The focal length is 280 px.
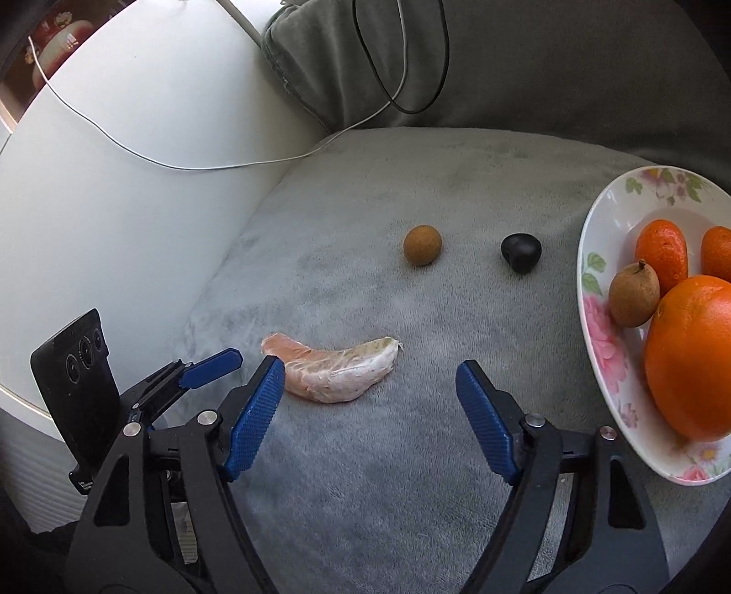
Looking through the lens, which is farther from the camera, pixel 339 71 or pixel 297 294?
pixel 339 71

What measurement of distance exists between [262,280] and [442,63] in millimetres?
281

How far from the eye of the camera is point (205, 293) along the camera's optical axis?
0.328 meters

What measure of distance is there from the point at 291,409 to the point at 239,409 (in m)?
0.111

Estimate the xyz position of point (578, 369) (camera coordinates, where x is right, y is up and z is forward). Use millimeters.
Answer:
(105, -41, 107)

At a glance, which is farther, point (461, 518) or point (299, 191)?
point (299, 191)

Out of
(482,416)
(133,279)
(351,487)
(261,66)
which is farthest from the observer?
(261,66)

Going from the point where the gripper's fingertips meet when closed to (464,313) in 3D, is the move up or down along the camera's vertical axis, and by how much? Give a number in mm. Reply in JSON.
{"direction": "up", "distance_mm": 22}

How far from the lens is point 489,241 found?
0.169 m

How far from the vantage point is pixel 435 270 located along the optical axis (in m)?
0.181

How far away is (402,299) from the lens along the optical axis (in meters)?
0.183

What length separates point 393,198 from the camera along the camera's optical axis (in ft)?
0.766

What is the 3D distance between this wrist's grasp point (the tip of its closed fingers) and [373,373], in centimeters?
2.7

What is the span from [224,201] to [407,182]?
0.808ft

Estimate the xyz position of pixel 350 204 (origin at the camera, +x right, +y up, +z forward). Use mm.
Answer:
(-16, 80, 259)

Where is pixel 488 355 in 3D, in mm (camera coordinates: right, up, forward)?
(65, -36, 138)

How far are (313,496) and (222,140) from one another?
39.2 centimetres

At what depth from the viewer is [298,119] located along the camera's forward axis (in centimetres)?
35.9

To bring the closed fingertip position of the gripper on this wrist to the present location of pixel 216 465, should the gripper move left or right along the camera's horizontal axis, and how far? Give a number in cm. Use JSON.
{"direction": "left", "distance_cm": 4.0}

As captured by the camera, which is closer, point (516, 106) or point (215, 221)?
point (516, 106)

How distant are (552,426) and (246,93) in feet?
1.444

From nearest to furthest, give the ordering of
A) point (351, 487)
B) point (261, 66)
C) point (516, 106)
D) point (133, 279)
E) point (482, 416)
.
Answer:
point (482, 416)
point (351, 487)
point (516, 106)
point (133, 279)
point (261, 66)

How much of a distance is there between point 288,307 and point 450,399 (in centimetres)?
15.2

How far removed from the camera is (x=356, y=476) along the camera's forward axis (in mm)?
133

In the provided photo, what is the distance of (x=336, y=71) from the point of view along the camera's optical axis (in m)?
0.264

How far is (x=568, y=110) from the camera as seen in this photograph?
163 mm

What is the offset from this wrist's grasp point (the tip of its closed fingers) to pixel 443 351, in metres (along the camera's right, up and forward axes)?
(0.042, 0.001, 0.022)
